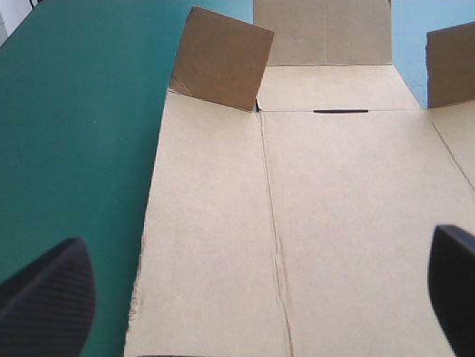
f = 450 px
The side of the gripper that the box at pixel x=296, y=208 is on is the right.
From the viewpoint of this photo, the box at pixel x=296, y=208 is 37.6 cm away.
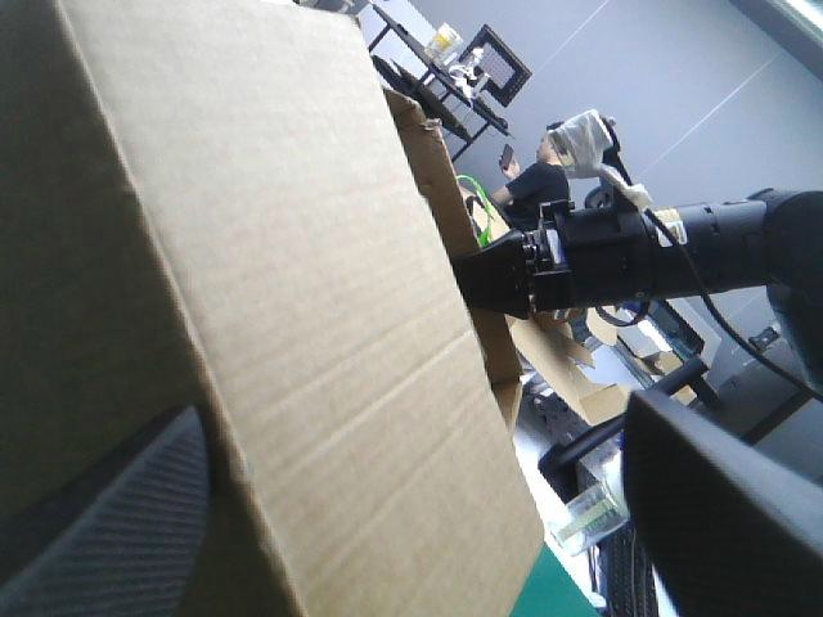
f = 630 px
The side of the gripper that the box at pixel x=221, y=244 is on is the left.
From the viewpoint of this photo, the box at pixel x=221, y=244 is 12.9 cm away.
